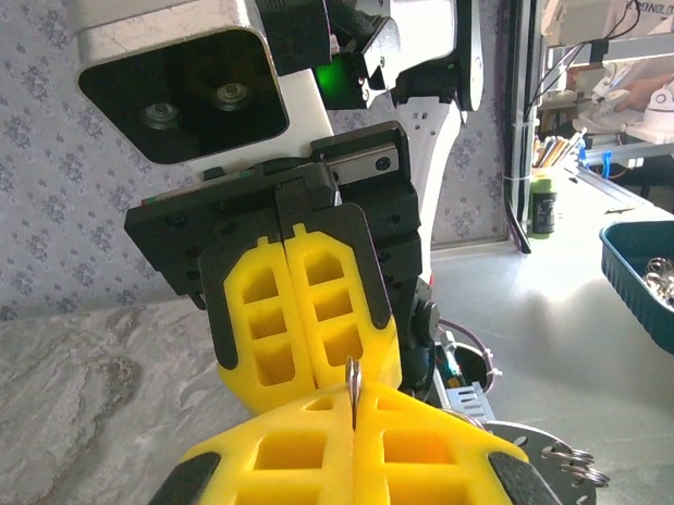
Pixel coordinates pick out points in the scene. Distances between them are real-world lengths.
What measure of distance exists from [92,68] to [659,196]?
1.828 meters

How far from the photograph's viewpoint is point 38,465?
0.459 m

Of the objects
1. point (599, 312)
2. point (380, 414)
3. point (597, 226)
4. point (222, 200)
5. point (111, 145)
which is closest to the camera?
point (380, 414)

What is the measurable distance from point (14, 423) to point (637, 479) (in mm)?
665

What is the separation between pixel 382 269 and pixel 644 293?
1.503ft

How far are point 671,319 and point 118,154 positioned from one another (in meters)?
0.788

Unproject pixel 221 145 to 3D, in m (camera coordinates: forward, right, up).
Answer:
(0.125, -0.034, 0.031)

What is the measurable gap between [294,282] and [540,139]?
72.1 centimetres

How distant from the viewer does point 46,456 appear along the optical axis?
18.42 inches

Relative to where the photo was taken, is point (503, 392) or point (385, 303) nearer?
point (385, 303)

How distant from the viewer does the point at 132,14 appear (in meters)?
0.091

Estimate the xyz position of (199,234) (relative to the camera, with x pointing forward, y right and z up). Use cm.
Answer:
(14.6, -4.7, 0.6)

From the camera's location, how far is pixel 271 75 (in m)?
0.107

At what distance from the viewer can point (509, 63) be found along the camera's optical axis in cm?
62.7

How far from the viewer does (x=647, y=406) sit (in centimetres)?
41.6

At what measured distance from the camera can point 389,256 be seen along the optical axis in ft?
0.579

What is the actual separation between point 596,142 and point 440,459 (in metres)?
1.267

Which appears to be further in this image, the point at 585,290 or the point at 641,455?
the point at 585,290

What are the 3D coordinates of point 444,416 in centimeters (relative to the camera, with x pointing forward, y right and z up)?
(7.4, 1.9, -2.9)

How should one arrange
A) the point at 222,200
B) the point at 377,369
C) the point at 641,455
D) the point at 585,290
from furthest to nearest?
the point at 585,290 → the point at 641,455 → the point at 222,200 → the point at 377,369

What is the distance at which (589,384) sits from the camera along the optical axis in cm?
45.1

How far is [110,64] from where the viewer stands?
9.1 centimetres
